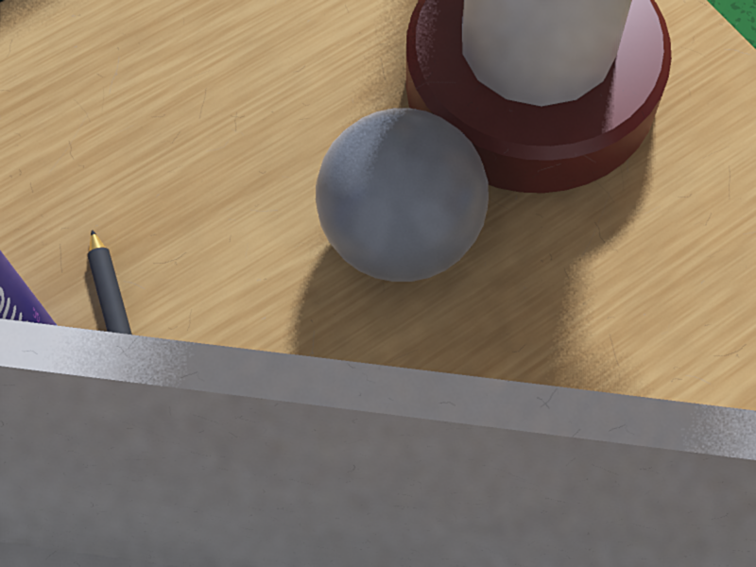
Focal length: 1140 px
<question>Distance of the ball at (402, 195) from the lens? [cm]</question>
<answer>40.8</answer>
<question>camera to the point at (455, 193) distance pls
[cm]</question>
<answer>41.4</answer>
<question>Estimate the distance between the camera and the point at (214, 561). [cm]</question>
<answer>39.5</answer>
